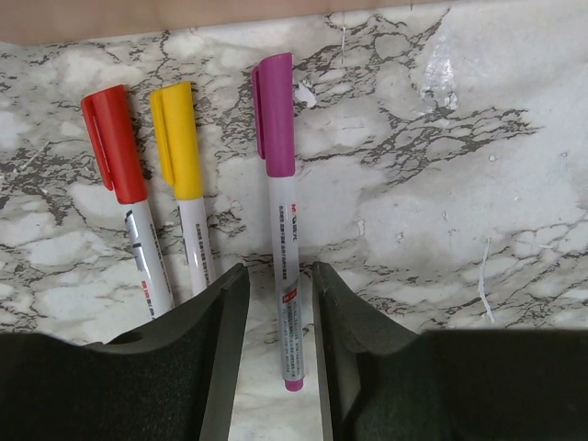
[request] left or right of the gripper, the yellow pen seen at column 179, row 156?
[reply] left
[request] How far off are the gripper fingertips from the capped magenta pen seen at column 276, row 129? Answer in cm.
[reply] 5.7 centimetres
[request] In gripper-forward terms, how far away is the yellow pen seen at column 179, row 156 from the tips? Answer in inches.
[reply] 0.8 inches
